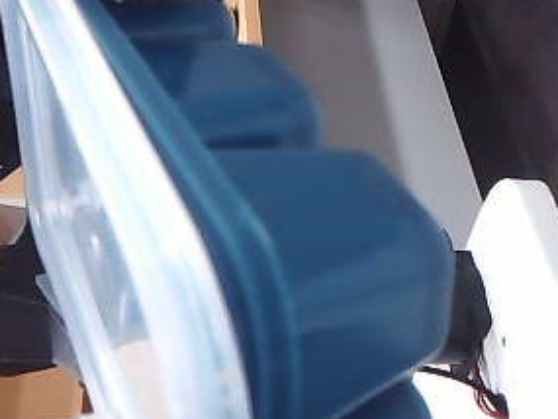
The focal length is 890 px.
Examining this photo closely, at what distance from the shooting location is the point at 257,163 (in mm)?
116

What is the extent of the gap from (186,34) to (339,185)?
41 millimetres

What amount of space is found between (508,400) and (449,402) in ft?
0.276

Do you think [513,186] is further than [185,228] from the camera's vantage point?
Yes

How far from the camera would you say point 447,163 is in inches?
82.44

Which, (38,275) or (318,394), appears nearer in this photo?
(318,394)

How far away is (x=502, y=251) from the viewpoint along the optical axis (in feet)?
1.632

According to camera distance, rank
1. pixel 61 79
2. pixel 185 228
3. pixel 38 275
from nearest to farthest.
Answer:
1. pixel 185 228
2. pixel 61 79
3. pixel 38 275

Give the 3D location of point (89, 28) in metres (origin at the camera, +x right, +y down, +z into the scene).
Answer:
(-0.027, -0.026, 0.126)

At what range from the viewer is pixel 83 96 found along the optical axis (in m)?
0.123

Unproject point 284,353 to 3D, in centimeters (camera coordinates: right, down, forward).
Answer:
(0.1, 1.4, 9.2)

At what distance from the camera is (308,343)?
98 mm

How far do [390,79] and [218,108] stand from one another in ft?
7.100

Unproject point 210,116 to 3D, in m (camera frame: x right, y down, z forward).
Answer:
(-0.009, -0.013, 0.122)

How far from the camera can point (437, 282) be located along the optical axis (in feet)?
0.360

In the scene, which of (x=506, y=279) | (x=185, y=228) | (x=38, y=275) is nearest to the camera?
(x=185, y=228)

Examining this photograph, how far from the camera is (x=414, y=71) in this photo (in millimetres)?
2277

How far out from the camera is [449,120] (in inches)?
85.92

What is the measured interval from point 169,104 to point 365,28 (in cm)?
230.4

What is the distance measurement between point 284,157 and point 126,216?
0.024 metres

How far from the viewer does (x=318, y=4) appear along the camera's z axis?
93.64 inches

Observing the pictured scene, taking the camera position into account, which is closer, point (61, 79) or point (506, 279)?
point (61, 79)
